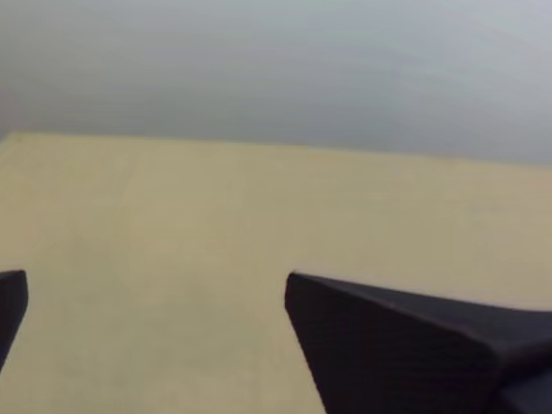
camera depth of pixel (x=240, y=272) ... 324 mm
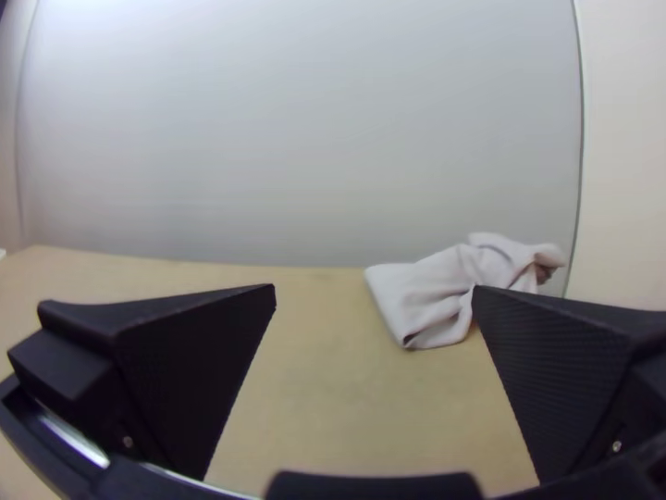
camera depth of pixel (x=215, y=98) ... 623 mm
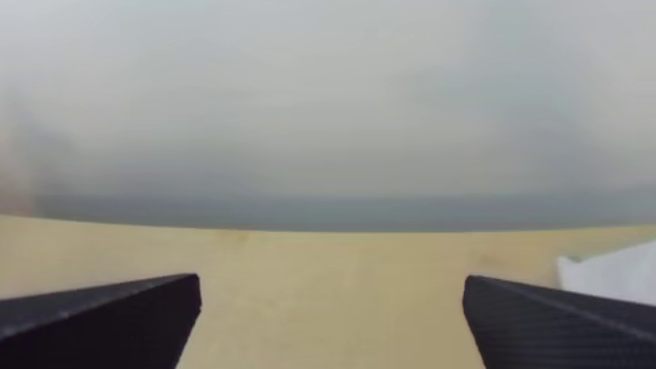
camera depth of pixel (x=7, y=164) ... 871 mm
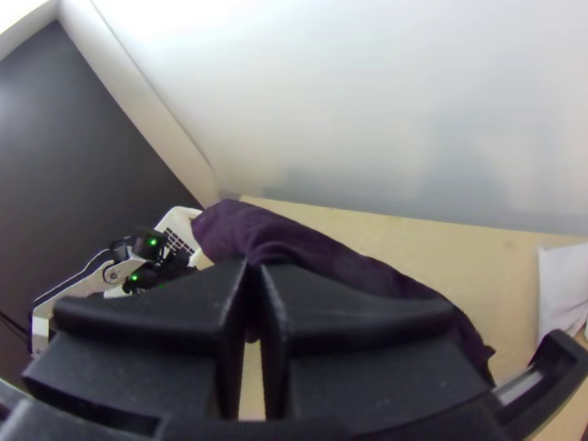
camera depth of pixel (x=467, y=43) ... 370 mm
